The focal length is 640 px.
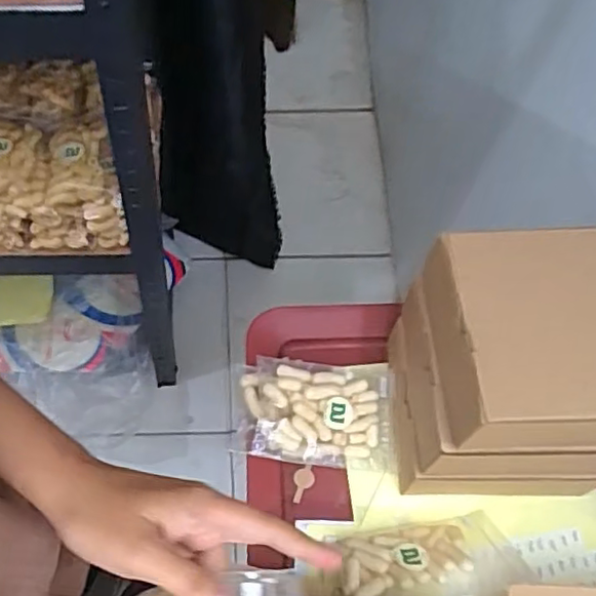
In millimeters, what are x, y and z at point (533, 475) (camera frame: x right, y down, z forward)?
(192, 148, 541)

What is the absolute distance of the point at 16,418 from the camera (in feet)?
0.98

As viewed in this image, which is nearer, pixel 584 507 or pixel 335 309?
pixel 584 507

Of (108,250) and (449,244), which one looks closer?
(449,244)

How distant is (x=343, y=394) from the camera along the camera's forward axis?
1.985 feet

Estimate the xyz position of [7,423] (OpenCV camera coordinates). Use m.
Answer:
(-0.143, 0.060, 0.294)

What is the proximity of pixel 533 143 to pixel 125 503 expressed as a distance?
4.498ft

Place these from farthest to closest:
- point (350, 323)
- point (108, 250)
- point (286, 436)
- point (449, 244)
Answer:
point (108, 250)
point (350, 323)
point (286, 436)
point (449, 244)

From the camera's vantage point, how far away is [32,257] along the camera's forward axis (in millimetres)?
893

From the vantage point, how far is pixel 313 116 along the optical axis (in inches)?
72.72

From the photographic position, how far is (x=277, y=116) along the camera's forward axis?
5.881 ft

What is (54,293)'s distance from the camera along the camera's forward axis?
4.189ft

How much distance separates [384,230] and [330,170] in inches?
8.95

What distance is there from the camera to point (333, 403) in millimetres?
595

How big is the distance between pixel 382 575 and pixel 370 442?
0.422 feet

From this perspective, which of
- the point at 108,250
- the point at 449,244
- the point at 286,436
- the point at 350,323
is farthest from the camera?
the point at 108,250

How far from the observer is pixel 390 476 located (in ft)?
1.94

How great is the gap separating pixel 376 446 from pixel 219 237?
38.01 inches

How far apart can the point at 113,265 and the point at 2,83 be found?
28.2 cm

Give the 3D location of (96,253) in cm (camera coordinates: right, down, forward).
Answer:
(-28.1, -6.0, 89.1)

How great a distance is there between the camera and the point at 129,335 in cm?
124.8

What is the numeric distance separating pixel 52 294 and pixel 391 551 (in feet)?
3.18

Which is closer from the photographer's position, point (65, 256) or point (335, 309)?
point (335, 309)
